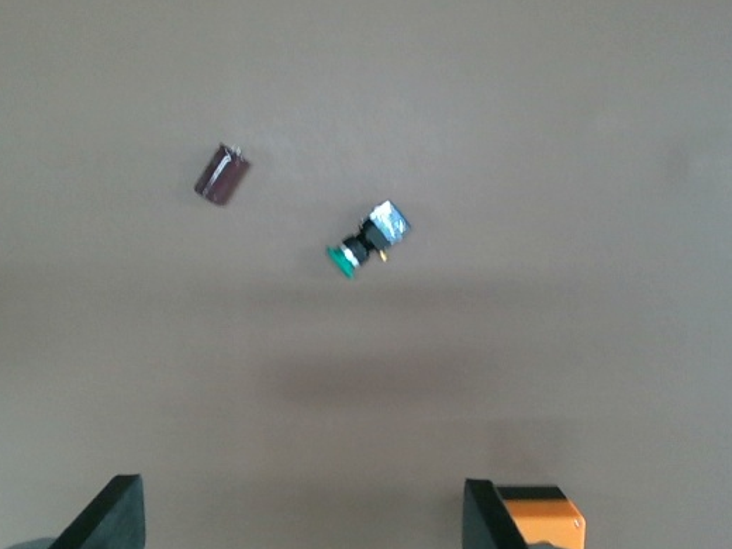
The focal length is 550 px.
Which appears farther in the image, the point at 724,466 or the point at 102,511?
the point at 724,466

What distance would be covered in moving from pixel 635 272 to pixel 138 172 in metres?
0.500

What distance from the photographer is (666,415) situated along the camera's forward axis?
573 millimetres

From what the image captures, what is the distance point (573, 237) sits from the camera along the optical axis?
0.545 meters

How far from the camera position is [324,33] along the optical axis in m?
0.512

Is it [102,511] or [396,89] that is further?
[396,89]

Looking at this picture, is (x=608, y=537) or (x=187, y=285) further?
(x=608, y=537)

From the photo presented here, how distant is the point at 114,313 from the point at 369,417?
28.1 centimetres

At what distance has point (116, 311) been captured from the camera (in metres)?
0.540

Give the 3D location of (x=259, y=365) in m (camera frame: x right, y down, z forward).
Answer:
(-0.109, 0.093, 0.552)

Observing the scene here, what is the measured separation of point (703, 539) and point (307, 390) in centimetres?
46.1

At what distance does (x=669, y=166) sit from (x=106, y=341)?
58.5 centimetres

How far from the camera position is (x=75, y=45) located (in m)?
0.506

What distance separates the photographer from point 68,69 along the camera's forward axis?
0.508 m

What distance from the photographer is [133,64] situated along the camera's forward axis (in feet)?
1.672

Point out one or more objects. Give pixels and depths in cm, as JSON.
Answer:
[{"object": "orange box", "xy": [545, 515], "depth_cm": 52.5}, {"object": "green-capped button", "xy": [366, 240], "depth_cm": 51.6}]

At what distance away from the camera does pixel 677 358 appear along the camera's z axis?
1.855 ft

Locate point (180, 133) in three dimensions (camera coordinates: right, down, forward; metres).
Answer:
(-0.178, -0.136, 0.519)
